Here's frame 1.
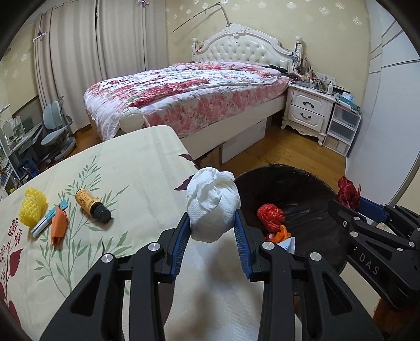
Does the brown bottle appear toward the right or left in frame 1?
left
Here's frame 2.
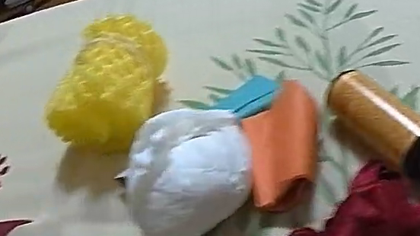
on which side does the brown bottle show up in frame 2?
right
